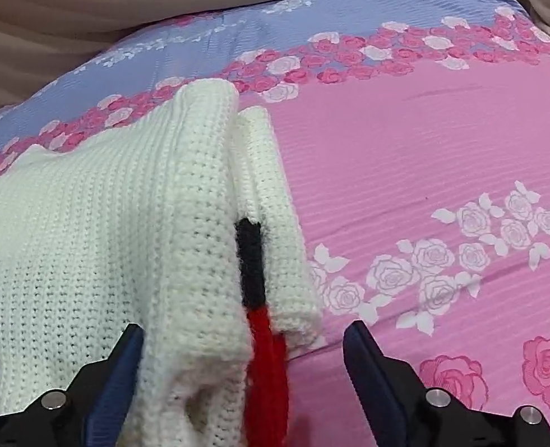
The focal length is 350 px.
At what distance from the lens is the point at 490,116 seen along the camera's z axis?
0.248 metres

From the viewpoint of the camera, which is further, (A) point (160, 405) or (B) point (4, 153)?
(B) point (4, 153)

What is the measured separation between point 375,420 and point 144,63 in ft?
1.659

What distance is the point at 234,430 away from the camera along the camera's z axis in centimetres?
10.9

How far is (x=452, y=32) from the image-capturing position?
14.17 inches

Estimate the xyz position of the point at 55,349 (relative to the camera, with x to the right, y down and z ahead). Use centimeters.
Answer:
(-9.4, 5.4, 12.1)

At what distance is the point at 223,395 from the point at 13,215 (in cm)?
16.8

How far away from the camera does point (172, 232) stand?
0.404 ft

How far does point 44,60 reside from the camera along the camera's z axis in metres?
0.543

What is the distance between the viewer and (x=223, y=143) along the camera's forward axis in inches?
6.41

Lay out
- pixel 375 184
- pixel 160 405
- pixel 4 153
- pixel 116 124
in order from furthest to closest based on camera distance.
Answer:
1. pixel 4 153
2. pixel 116 124
3. pixel 375 184
4. pixel 160 405

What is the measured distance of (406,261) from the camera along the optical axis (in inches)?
7.04

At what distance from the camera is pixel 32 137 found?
1.314 feet

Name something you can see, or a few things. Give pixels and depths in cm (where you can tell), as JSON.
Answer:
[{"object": "blue band", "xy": [301, 17]}, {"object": "sweater", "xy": [99, 258], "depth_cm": 14.1}]

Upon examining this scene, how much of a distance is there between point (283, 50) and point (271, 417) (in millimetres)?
378

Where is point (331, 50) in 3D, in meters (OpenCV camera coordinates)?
(0.066, -0.194, 0.354)

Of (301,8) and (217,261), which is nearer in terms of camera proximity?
(217,261)

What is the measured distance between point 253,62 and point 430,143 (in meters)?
0.228
